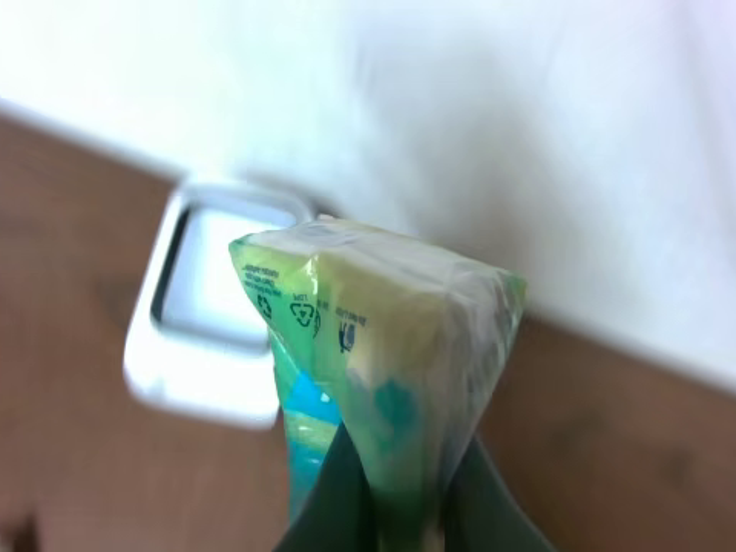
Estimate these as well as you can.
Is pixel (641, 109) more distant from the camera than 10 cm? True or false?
true
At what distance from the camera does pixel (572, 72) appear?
Pixel (572, 72) sits about 23.9 cm away.
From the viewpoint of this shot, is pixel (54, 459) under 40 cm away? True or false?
true
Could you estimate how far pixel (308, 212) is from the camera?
Approximately 29.3 cm.
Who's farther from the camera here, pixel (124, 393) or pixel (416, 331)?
Pixel (124, 393), by depth.
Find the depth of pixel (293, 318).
The depth is 8.8 cm.
